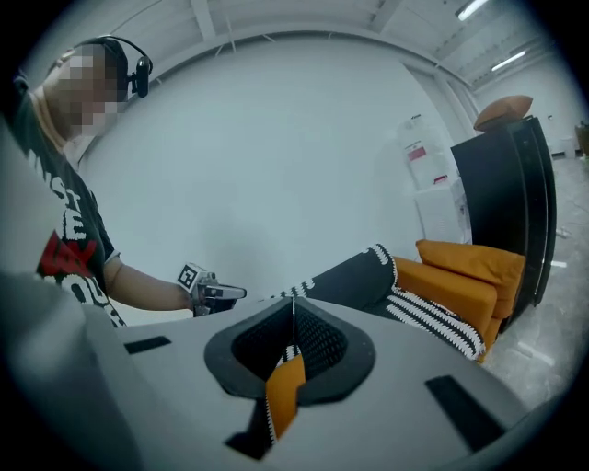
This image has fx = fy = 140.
Point (220,327) to point (222,308), how far?
A) 1150 mm
B) 644 mm
C) 202 mm
D) 361 mm
-> D)
How far back from the lens is point (366,300)?
A) 335 mm
B) 633 mm
-> B)
distance from camera to point (299,192)?
A) 1293 mm
B) 712 mm
C) 2346 mm
-> B)
Is point (250,269) less than 1000 mm out from the lens?
A) No
B) Yes
-> B)
